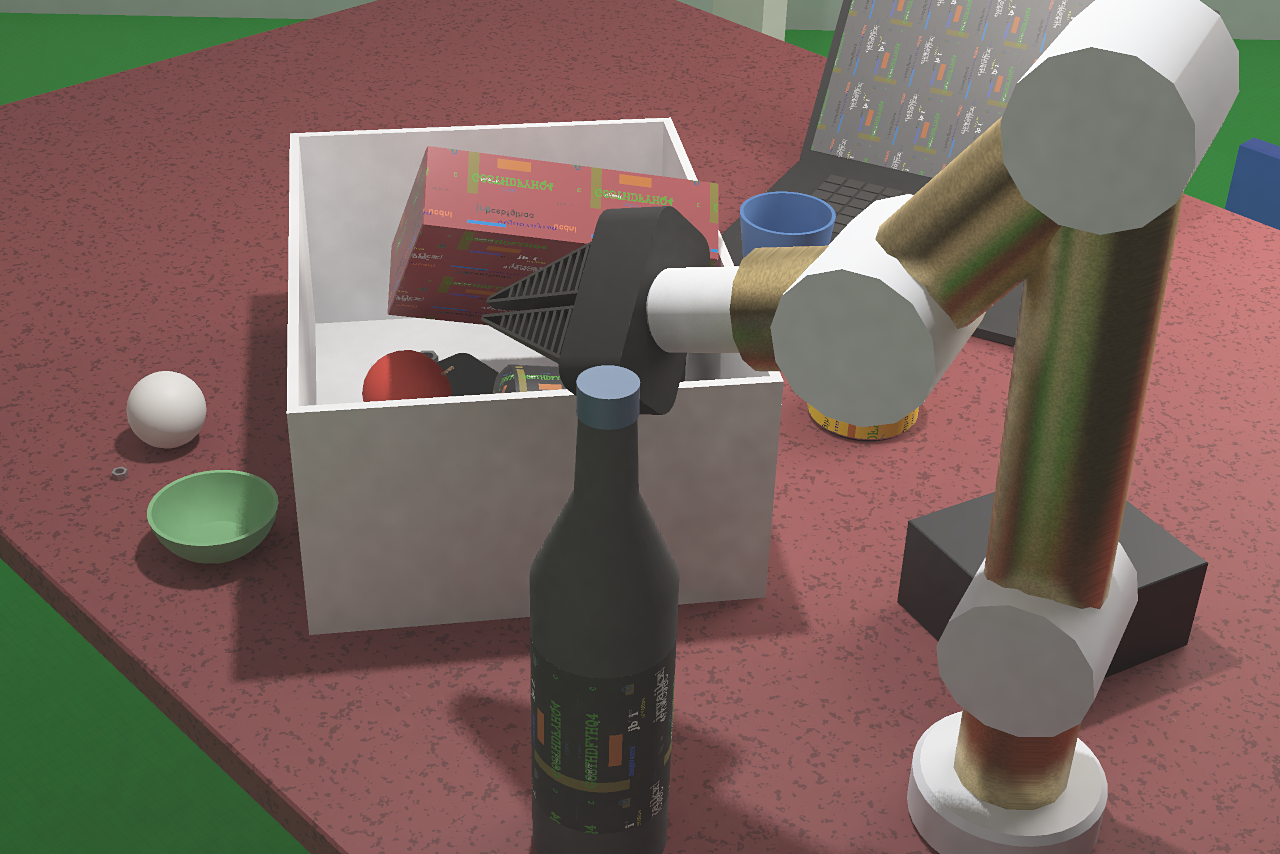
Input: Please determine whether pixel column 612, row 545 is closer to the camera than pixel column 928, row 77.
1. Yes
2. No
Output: 1
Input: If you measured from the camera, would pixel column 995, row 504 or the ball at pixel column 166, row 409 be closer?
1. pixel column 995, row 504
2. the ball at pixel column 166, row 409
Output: 1
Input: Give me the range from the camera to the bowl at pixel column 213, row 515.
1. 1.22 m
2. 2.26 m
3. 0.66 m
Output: 1
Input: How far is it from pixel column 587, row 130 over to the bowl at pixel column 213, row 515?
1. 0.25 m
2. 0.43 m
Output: 2
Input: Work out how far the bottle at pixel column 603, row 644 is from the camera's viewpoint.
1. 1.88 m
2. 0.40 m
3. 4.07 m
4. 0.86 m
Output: 4
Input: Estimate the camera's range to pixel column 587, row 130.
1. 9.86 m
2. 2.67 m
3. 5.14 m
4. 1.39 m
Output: 4
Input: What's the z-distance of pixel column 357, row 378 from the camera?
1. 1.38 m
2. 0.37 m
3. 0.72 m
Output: 1
